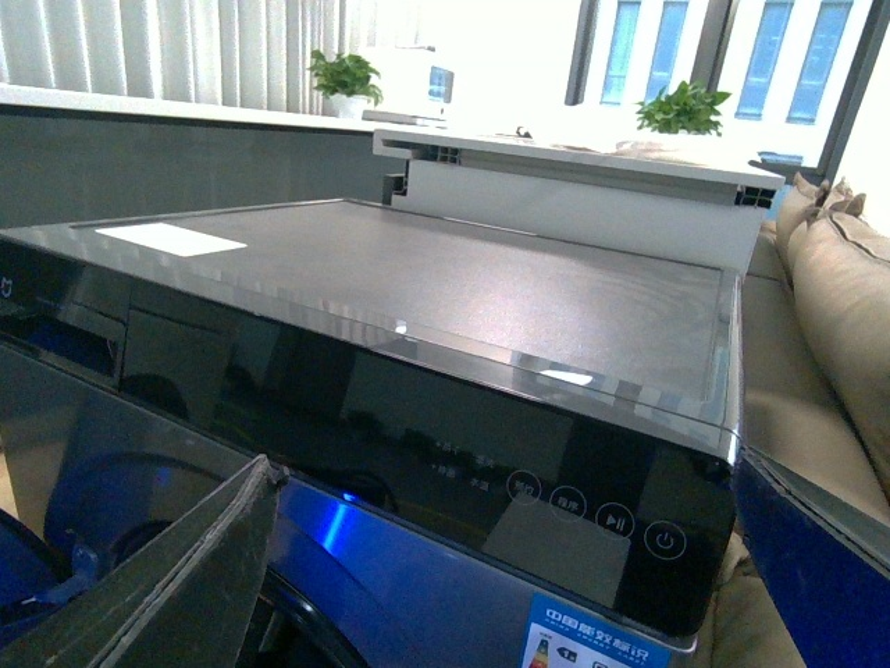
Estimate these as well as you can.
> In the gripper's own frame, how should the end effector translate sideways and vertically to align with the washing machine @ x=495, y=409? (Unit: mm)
Move the gripper 17 millimetres to the right and 104 millimetres down.
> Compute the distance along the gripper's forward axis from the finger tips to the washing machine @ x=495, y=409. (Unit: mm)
About 154 millimetres, forward only.
